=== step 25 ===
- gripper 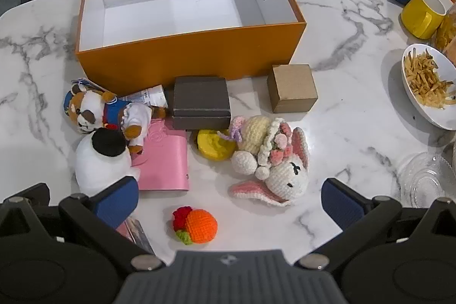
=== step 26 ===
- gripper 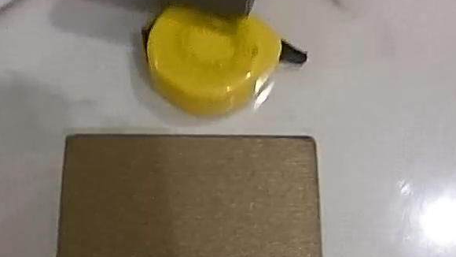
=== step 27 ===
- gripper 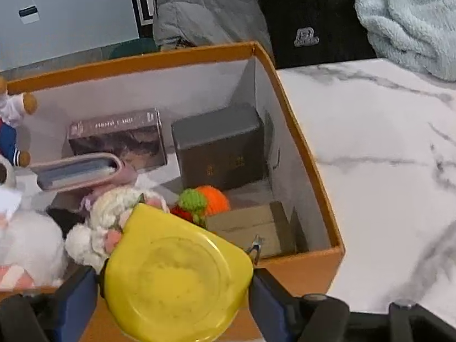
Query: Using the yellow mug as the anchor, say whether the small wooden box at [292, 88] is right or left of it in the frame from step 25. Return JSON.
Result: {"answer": "left"}
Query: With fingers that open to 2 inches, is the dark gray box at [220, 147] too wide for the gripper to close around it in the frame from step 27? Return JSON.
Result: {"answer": true}
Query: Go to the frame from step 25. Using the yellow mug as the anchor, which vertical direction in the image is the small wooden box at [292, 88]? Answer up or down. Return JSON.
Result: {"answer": "down"}
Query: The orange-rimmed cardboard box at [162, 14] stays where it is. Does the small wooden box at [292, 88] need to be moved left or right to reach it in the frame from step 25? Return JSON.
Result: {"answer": "left"}
